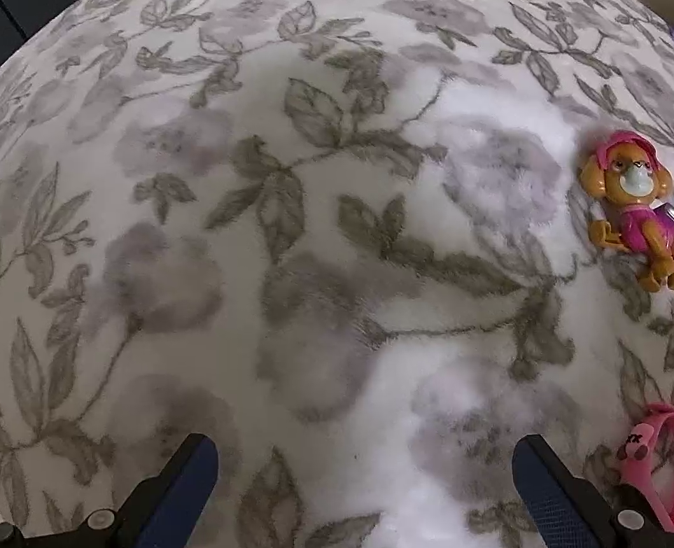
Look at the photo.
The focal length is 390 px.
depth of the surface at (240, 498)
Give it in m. about 0.128 m
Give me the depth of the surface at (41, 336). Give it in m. about 0.156 m
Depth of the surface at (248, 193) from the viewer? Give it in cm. about 17.2 cm
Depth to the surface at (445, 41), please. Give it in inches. about 8.2 in
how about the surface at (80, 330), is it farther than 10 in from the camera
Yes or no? no
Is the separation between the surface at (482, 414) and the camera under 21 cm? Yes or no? yes
